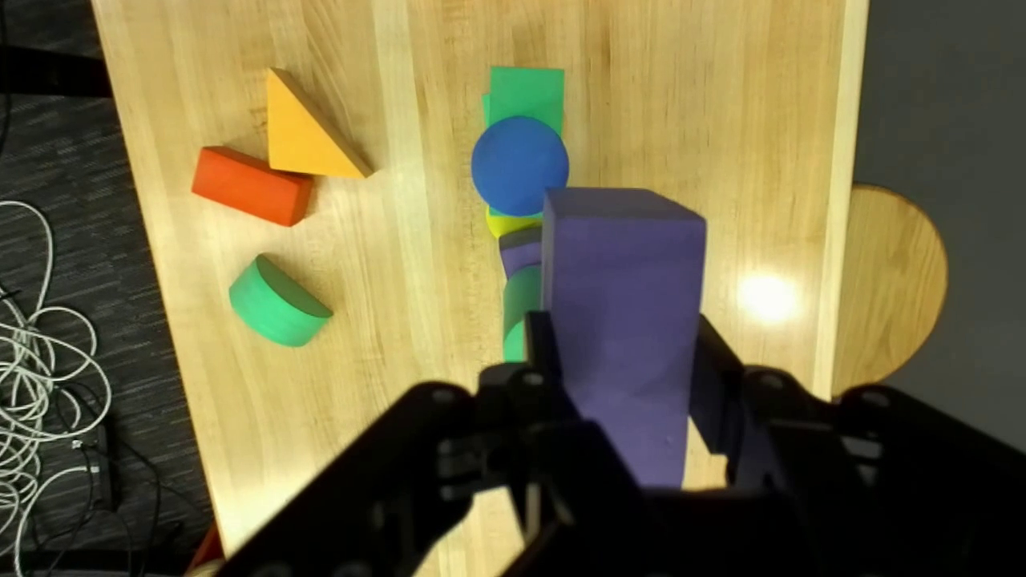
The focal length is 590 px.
Imagine arms parked at each side of the frame. Which arm, left or right, would need to stretch less to reach the red rectangular block seen at column 250, row 186?
[a] left
[b] right
=> a
Moving rightward in the image from the purple holed block seen at column 625, row 320, is the gripper heading away from or toward the crisp-edged orange triangular block seen at column 304, row 137?
[a] toward
[b] away from
=> b
Is the sign of range_to(the crisp-edged orange triangular block seen at column 304, row 137) minus range_to(the purple holed block seen at column 625, row 320) negative or positive?
[a] negative
[b] positive
=> b
If the purple holed block seen at column 625, row 320 were turned to face toward the crisp-edged orange triangular block seen at column 304, row 137, which way would it face in the image, right or left?
[a] left
[b] right
=> a
A robot must reject the incorrect claim about distance to the camera. Which does it reject: the green half-round is nearer or the purple holed block seen at column 625, row 320 is nearer?
[a] the green half-round is nearer
[b] the purple holed block is nearer
=> a
